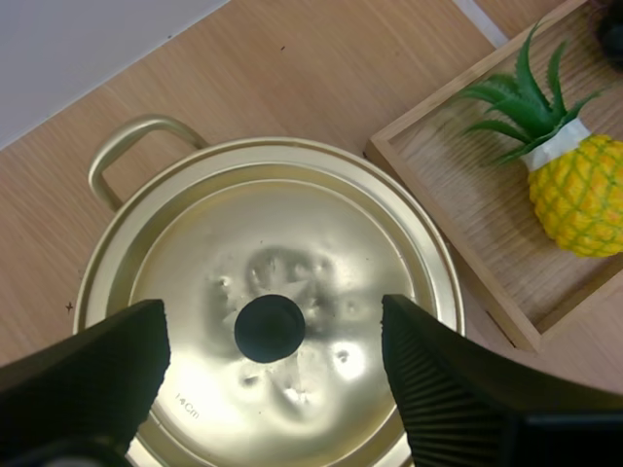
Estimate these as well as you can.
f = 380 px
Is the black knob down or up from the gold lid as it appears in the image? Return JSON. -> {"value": "down"}
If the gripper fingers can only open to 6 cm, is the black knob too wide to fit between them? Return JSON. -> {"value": false}
